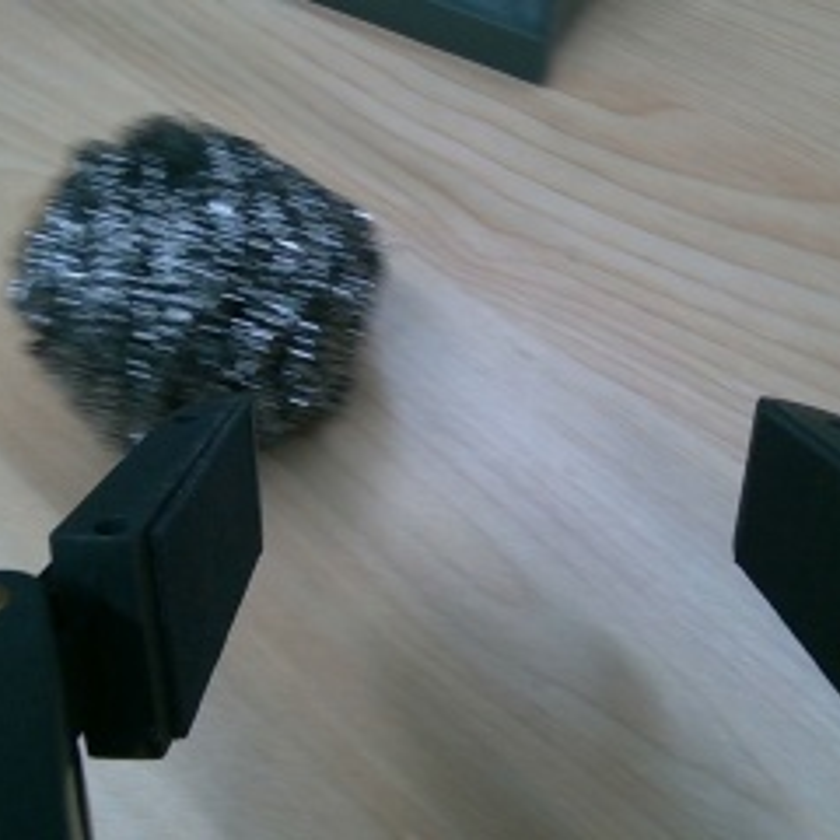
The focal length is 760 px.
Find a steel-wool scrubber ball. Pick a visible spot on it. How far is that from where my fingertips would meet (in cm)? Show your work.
Where the fingertips would meet: pixel (496, 464), depth: about 11.2 cm
Steel-wool scrubber ball: pixel (194, 323), depth: about 11.7 cm
Forward = object depth - fingertip depth = 11.7 - 11.2 = 0.5 cm
Right of the fingertips: about -4.6 cm
Down from the fingertips: about -2.1 cm
Straight-line distance = sqrt(forward^2 + right^2 + down^2) = sqrt(0.5^2 + (-4.6)^2 + (-2.1)^2) = 5.1 cm
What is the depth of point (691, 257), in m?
0.17
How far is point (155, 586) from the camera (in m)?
0.07
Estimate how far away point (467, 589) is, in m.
0.14
